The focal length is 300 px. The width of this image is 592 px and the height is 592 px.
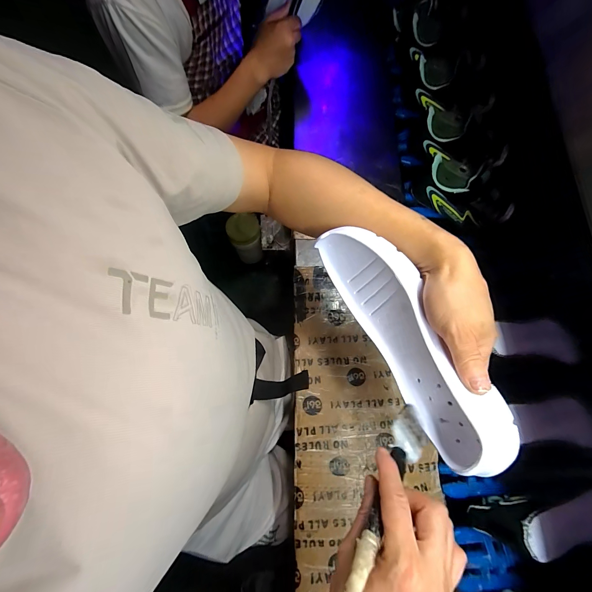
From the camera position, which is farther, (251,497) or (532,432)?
(251,497)

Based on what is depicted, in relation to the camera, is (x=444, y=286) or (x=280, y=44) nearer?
(x=444, y=286)

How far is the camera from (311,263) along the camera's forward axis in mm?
596

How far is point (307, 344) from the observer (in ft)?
1.815

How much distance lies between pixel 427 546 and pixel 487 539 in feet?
1.457

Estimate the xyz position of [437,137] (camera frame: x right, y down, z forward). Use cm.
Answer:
(30.6, -34.3, 64.0)

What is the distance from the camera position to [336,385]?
1.757ft

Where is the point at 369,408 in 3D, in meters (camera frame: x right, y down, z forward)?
(0.129, 0.199, 0.523)

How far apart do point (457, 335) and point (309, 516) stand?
1.353 ft

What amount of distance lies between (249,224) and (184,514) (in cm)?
52.3

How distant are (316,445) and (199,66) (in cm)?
78.1

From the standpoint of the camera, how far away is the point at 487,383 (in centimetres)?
25.9

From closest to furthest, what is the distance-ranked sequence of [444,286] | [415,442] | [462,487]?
[444,286] → [415,442] → [462,487]

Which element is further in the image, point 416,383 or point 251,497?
point 251,497

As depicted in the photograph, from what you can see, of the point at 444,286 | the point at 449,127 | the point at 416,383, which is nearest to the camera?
the point at 444,286

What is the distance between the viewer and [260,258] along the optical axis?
0.732 m

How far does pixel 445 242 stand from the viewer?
10.83 inches

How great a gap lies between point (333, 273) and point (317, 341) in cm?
22.5

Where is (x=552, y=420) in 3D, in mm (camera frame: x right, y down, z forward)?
(423, 205, 488)

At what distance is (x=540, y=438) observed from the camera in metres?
0.471

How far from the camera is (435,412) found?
320 millimetres

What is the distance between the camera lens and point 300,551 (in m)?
0.470

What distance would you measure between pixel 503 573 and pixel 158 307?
68.9 centimetres
